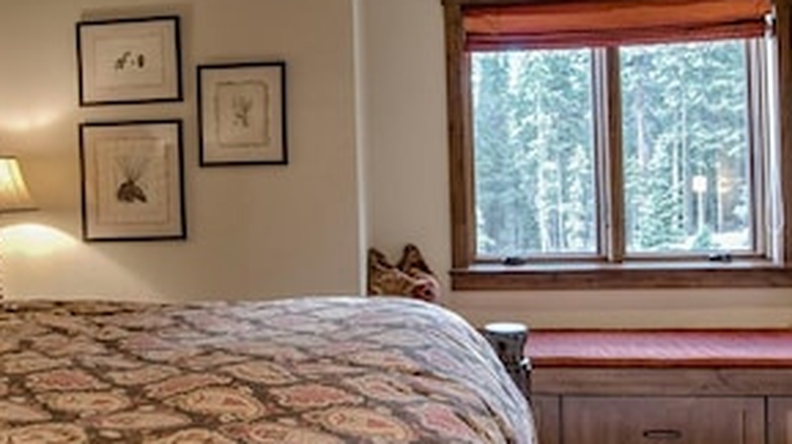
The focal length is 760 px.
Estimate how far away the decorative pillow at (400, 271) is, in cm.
357.8
